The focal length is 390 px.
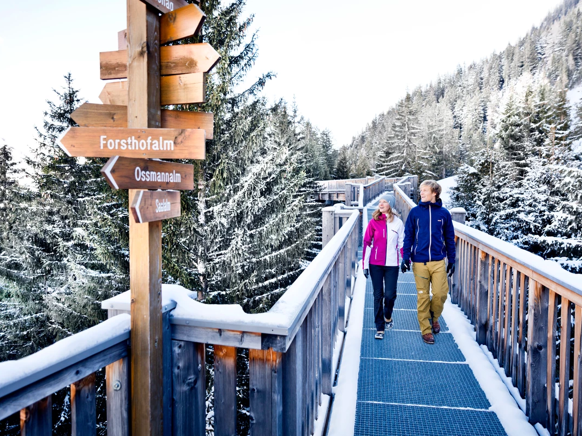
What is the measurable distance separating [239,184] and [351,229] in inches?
291

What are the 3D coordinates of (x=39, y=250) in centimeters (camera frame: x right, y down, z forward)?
(-985, 129, 1554)

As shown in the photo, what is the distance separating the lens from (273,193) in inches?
565

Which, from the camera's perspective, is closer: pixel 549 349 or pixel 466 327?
pixel 549 349

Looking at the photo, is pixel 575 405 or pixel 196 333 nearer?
pixel 196 333

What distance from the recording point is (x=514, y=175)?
2336 centimetres

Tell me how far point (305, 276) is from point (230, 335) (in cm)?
76

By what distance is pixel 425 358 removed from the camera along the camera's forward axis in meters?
4.20

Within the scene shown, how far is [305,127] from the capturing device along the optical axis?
41.6 m

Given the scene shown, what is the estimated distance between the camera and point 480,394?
3.43 m

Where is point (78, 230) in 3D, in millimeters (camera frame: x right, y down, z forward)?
(-6286, 365, 11747)

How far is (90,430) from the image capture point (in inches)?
59.3

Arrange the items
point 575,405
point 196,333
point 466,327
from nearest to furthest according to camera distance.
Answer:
point 196,333 < point 575,405 < point 466,327

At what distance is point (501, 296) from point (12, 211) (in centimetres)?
2037

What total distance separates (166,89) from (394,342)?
3.83m

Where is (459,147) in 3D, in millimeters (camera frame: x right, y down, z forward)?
(27257, -11364, 63874)

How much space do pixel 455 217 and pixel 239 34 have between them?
30.7 ft

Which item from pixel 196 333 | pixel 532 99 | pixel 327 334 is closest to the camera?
pixel 196 333

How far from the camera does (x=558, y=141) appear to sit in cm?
2233

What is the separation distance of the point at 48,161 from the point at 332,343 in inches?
604

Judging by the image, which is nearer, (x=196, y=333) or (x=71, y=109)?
(x=196, y=333)

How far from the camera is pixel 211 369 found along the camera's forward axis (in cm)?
1020

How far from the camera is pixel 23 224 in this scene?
1573 cm
